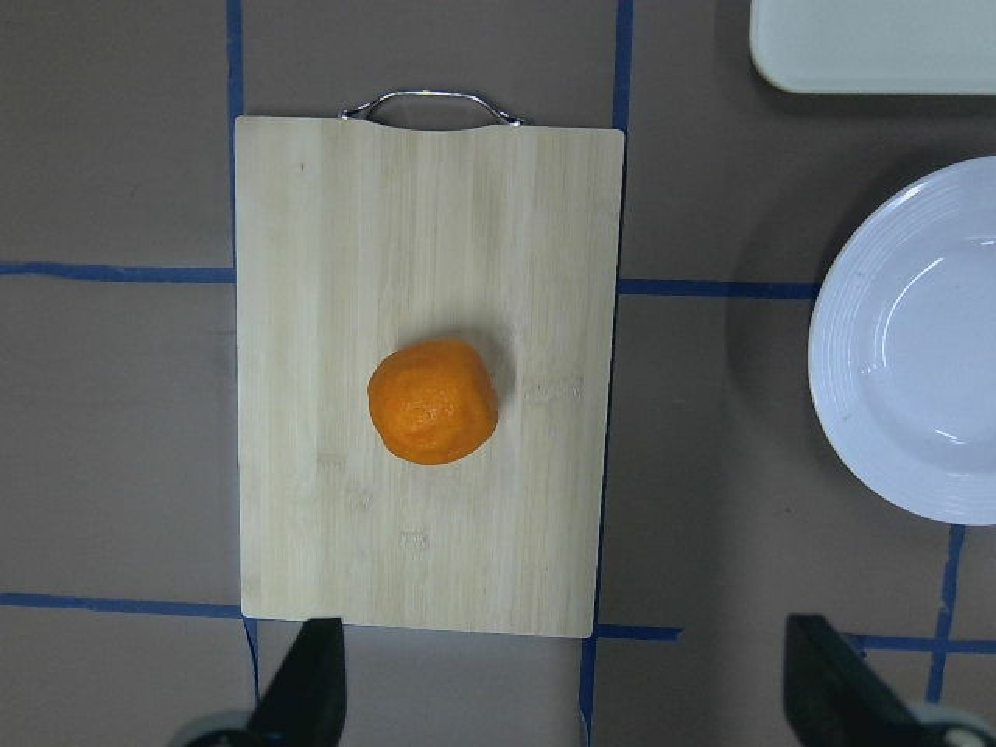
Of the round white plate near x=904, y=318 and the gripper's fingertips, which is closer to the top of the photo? the round white plate near x=904, y=318
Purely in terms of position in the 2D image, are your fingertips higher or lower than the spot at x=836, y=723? higher
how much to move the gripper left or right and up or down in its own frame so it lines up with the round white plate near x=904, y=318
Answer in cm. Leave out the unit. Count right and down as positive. [+23.9, -6.0]
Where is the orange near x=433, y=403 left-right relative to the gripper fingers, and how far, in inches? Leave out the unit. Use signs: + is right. -2.1
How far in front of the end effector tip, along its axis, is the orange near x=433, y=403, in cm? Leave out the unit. 24.6
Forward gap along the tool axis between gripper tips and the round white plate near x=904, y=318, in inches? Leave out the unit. 12.0
